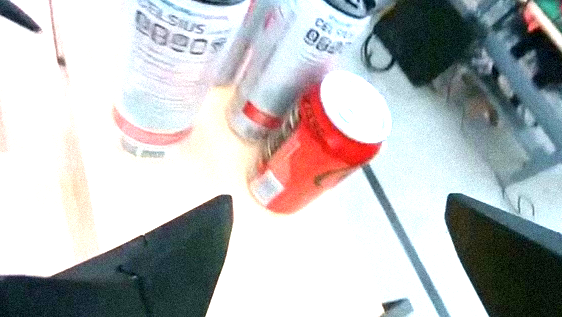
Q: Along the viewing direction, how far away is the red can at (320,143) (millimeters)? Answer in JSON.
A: {"value_mm": 200}
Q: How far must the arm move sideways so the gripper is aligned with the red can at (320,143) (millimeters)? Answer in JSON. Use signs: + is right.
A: {"right_mm": -6}
